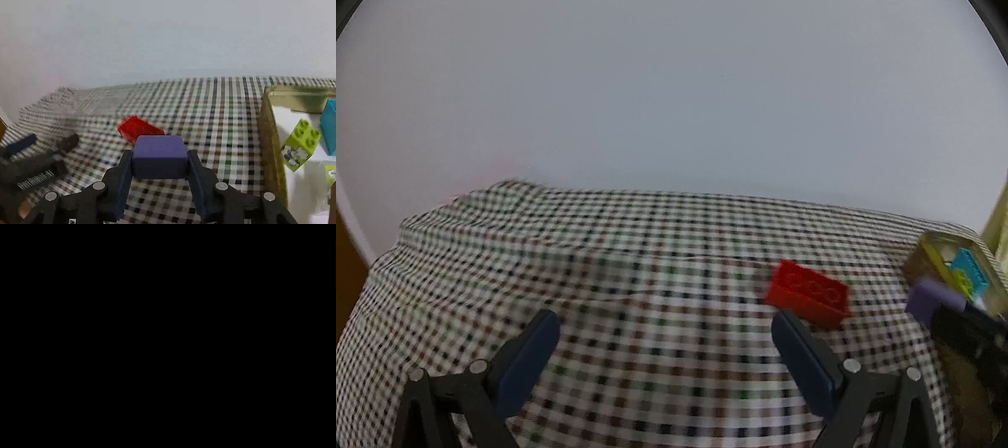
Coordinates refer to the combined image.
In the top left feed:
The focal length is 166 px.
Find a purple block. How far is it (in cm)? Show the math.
Position in the image: (158, 155)
Edges: (131, 158), (188, 156)
Size in pixels = √((188 - 131)² + (158 - 156)²) = 57 px
Real size ≈ 4.0 cm
Distance = focal length × real size / size in pixels = 166 × 4.0 / 57 = 11.6 cm
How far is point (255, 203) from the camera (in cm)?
6.4
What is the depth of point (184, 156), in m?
0.115
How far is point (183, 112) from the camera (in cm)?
32.5
